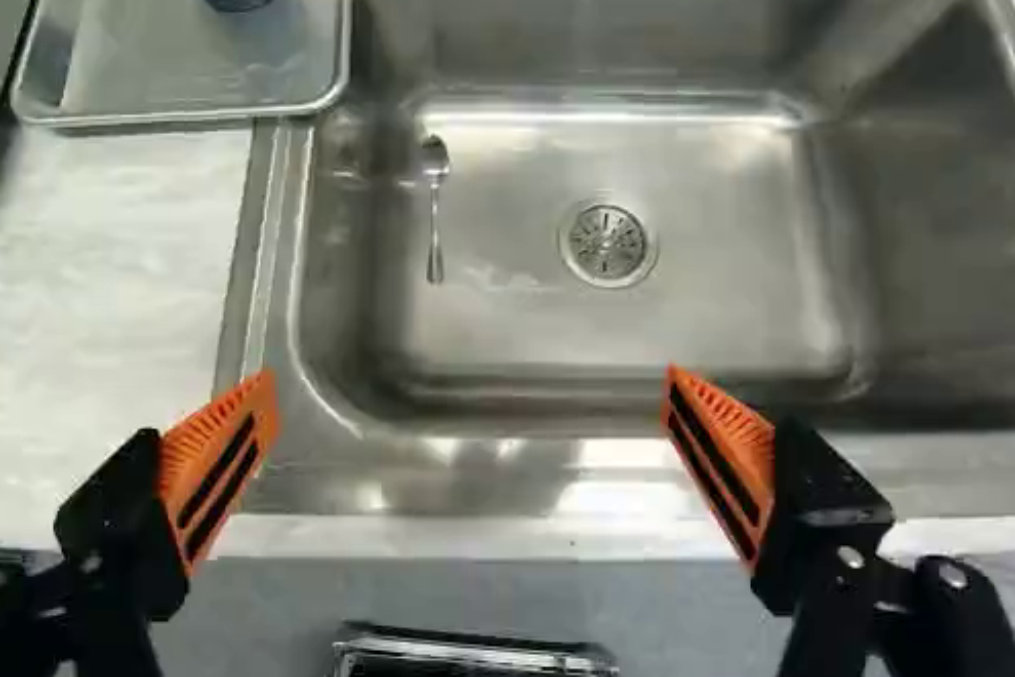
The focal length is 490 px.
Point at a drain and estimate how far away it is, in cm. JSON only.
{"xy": [610, 243], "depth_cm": 55.7}
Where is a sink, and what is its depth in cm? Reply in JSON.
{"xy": [757, 249], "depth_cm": 55.3}
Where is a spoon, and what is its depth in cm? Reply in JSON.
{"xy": [435, 179], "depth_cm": 56.8}
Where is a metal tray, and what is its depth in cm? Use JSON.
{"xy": [150, 44], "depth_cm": 37.2}
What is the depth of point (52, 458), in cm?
30.0
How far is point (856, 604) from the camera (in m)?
0.096
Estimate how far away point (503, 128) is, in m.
0.587
